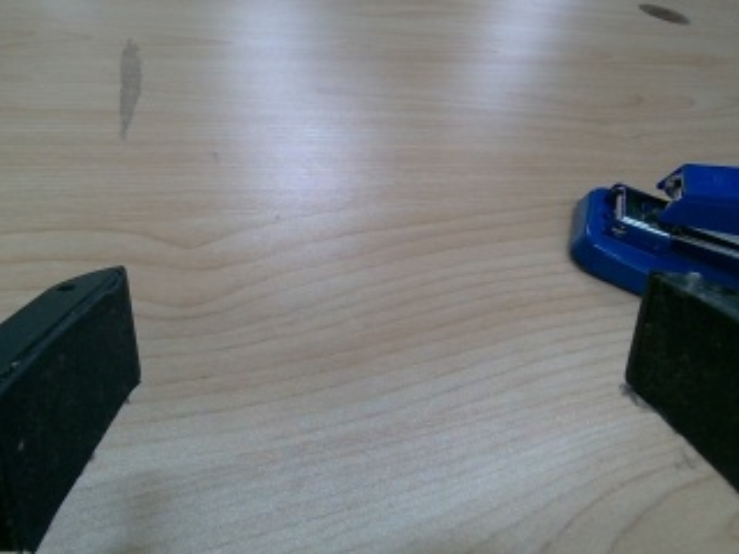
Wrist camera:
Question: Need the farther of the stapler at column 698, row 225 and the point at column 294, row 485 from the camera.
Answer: the stapler at column 698, row 225

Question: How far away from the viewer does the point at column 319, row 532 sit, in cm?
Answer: 11.0cm

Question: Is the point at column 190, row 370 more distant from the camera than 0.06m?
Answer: yes

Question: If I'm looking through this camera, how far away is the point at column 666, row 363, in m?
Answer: 0.084m

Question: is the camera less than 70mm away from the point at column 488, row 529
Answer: no

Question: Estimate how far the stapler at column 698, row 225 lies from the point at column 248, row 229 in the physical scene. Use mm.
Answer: 158mm

